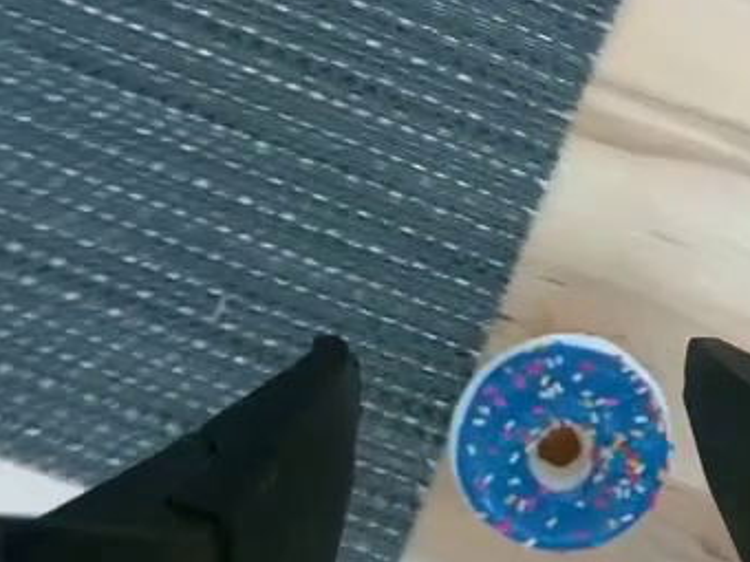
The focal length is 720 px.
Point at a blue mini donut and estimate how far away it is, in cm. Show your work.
Position in the image: (559, 382)
Endpoints: (451, 442), (669, 442)
Span in the image = 669 − 451 = 218 px
Physical span ≈ 4.7 cm
Distance from the camera = focal length × physical span / span in the image = 720 × 4.7 / 218 = 15.5 cm
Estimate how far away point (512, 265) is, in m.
0.17
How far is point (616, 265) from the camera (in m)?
0.17
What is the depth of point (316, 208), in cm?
16.3
